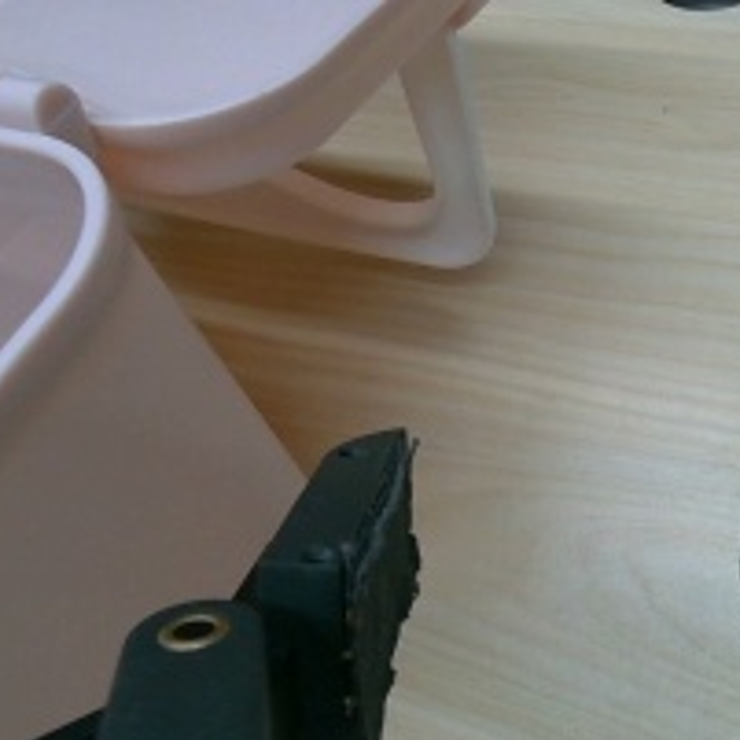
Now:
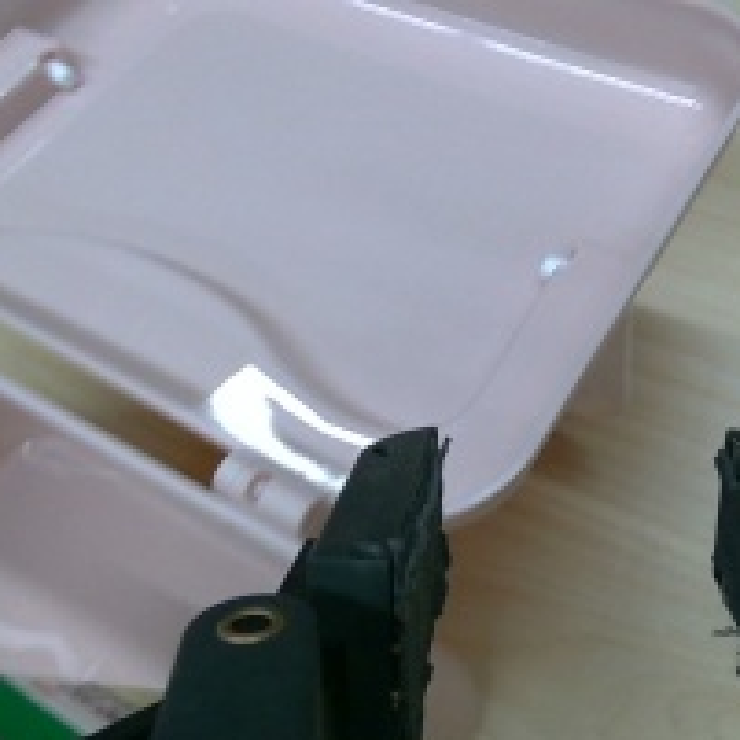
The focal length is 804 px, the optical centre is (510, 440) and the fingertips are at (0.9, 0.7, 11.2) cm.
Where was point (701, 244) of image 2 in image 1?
[572, 137]
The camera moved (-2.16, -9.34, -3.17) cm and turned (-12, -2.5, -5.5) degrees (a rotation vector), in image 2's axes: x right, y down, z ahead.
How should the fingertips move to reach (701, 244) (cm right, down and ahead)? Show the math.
Same point in image 1: (572, 137)
Lens distortion: small
With the camera's turn undone = (572, 137) rotated by (12, 2.5, 5.5) degrees = (657, -67)
Disparity in y = -67 - 244 = -311 px
Pixels from centre = -67 - 440 = -507 px
Depth = (focal length * move down - pixels from centre * move ahead) / disparity = (804 * (-9.34) - (-507) * (-3.17)) / (-311) = (-7509.36 - 1607.19) / (-311) = -9116.55 / (-311) = 29.3 cm
Right of the camera = (x - centre x) * depth / focal length = (701 - 510) * 29.3 / 804 = 7.0 cm
Down from the camera = (y - centre y) * depth / focal length = (244 - 440) * 29.3 / 804 = -7.1 cm
From the fingertips = (right, down, depth) - fingertips = (7.0, -7.1, 29.3) - (0.9, 0.7, 11.2) = (6.1, -7.8, 18.1) cm
Between the fingers? no
